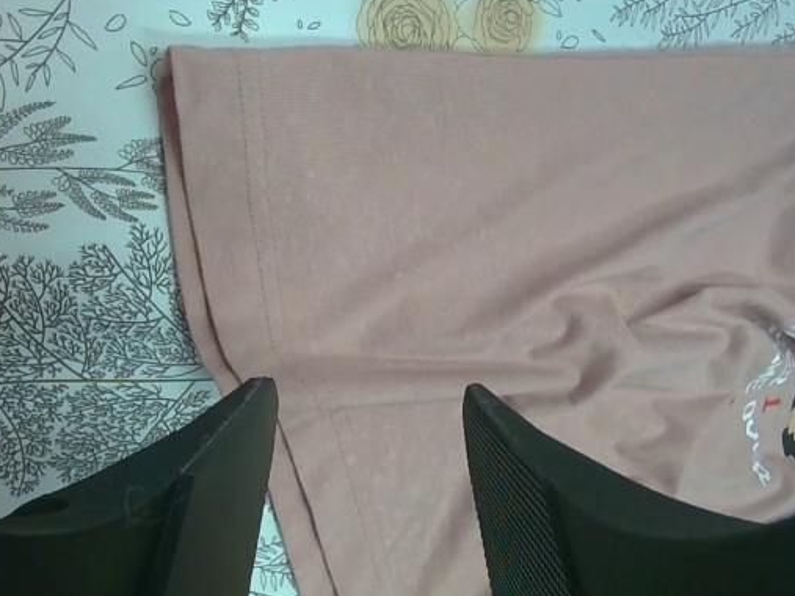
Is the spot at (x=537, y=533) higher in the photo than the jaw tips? no
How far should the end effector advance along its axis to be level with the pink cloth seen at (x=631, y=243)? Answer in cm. 13.0 cm
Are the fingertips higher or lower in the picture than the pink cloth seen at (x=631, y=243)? lower
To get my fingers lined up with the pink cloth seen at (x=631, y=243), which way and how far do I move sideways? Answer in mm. 122 mm right
